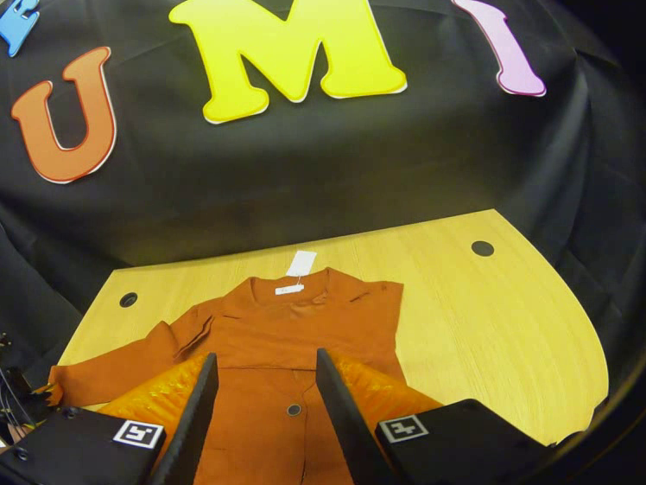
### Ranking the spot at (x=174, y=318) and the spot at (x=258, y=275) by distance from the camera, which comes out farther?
the spot at (x=258, y=275)

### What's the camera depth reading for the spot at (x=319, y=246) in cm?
64.2 cm

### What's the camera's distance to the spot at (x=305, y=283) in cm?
54.6 cm

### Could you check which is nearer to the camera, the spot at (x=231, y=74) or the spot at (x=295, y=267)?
the spot at (x=231, y=74)

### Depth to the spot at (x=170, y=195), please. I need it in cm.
48.4 cm

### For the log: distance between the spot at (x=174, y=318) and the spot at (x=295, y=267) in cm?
28.8 cm

